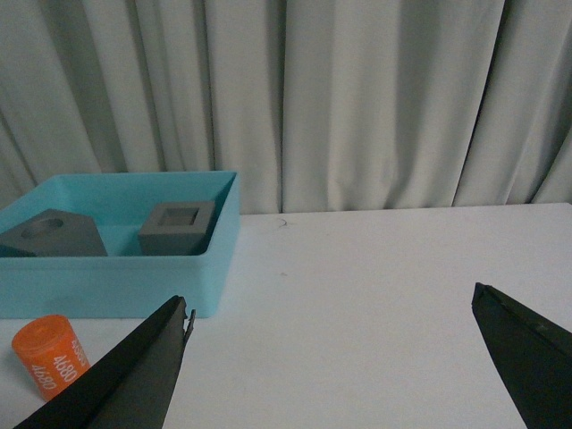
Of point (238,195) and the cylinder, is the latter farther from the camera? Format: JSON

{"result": false}

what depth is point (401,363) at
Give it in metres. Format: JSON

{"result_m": 0.389}

